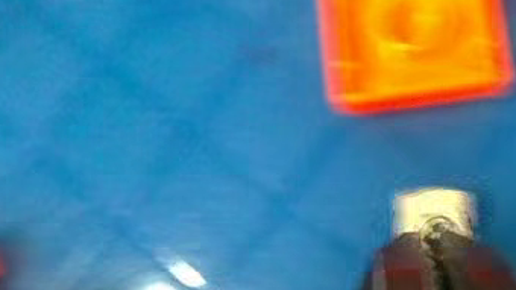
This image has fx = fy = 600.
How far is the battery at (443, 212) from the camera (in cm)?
12.1
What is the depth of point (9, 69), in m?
0.14
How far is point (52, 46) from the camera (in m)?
0.14
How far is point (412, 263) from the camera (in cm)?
8.1
